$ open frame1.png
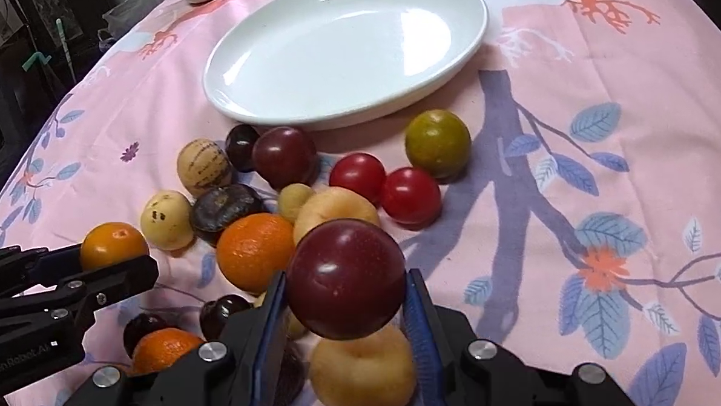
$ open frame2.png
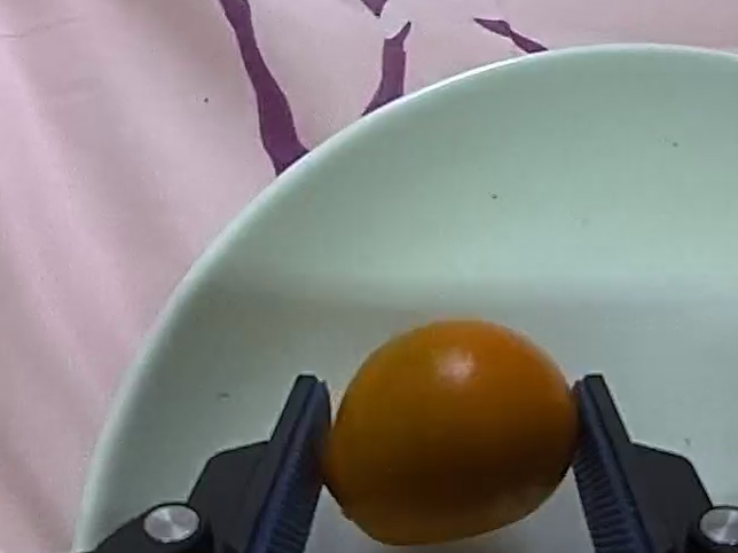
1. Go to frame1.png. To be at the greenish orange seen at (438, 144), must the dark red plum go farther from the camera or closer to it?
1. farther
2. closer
1
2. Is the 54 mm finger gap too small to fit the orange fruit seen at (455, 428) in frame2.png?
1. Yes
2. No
2
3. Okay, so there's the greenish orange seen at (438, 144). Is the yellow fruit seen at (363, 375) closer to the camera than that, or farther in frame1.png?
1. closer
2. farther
1
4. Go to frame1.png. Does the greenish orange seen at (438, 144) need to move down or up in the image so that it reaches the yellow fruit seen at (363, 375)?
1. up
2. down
2
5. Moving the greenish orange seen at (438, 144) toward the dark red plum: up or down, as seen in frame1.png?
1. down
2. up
1
